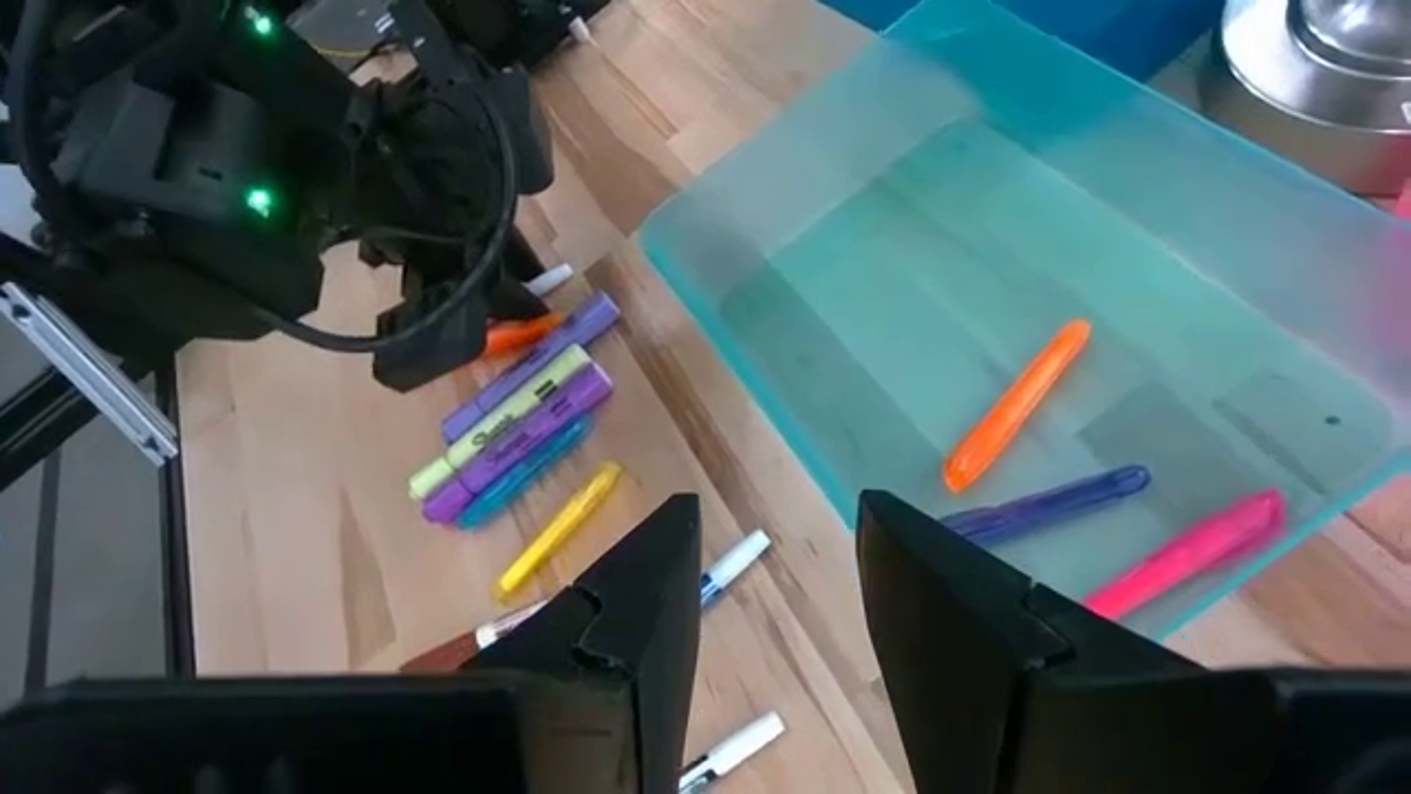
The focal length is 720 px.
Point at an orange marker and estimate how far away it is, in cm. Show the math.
Pixel: (1019, 402)
Opposite edges: (947, 486), (1088, 323)
Size in pixels = √((1088 − 947)² + (486 − 323)²) = 216 px
True size ≈ 9.0 cm
Distance = focal length × true size ÷ size in pixels = 720 × 9.0 ÷ 216 = 30.0 cm
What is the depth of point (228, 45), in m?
0.23
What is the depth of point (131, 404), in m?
0.50
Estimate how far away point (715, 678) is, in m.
0.29
